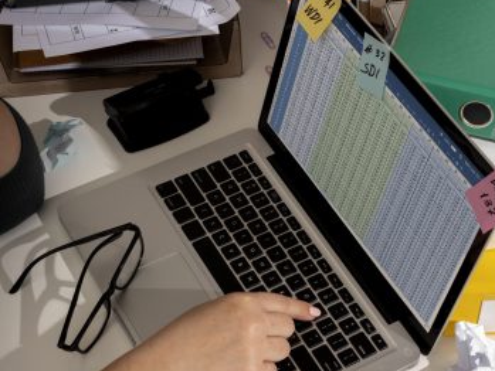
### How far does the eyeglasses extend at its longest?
0.15 metres.

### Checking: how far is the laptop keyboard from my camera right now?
1.41 metres.

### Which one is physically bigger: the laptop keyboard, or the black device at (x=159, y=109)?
The laptop keyboard.

